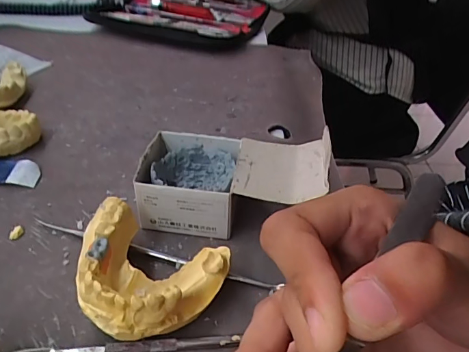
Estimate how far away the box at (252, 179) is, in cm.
24.2
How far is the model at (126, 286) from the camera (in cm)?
18.7
